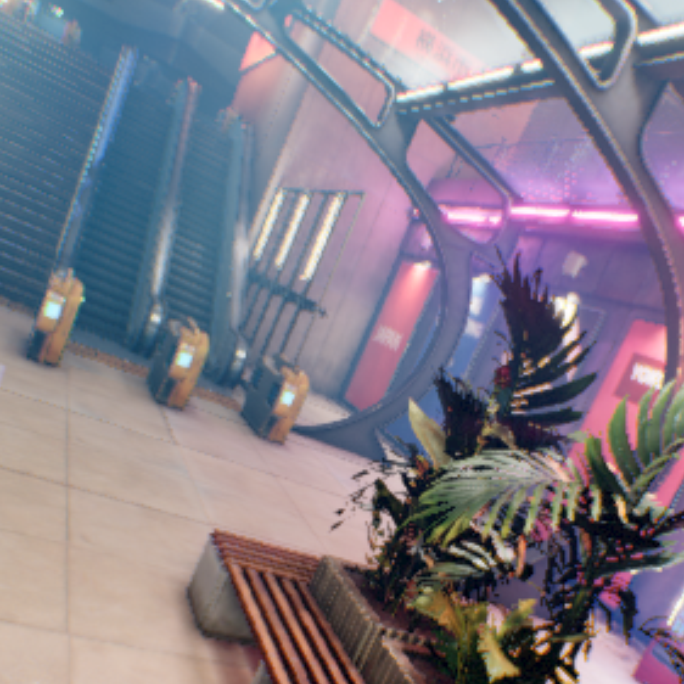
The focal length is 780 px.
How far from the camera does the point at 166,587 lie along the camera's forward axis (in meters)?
6.49

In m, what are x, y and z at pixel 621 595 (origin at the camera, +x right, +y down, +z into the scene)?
(1.96, 1.77, 5.08)

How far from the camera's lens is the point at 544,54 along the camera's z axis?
28.3ft

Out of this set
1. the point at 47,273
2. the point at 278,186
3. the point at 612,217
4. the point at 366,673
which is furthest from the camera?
the point at 278,186

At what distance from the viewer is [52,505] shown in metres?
7.32

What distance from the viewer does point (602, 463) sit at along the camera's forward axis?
4697 mm

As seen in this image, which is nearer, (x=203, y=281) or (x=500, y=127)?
(x=203, y=281)

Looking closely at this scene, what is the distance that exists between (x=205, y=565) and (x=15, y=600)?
4.91 ft

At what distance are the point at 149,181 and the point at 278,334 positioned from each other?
5.46 m

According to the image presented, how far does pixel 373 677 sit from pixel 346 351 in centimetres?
1955

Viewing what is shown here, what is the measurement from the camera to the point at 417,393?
16775mm

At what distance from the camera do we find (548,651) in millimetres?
4498

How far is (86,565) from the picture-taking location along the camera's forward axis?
6330 millimetres

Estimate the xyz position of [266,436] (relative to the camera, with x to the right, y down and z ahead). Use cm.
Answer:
(-132, 182, 1421)

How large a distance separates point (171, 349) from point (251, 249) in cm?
934

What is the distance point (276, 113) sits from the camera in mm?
25533

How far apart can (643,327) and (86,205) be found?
13.0 m

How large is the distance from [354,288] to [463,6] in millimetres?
8300

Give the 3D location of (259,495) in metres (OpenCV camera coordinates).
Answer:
(-1.09, 2.13, 10.44)

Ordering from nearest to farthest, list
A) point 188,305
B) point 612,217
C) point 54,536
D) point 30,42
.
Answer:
point 54,536
point 612,217
point 188,305
point 30,42

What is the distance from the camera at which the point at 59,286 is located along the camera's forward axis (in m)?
12.7

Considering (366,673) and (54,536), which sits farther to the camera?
(54,536)

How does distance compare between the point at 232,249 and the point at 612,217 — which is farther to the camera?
the point at 232,249
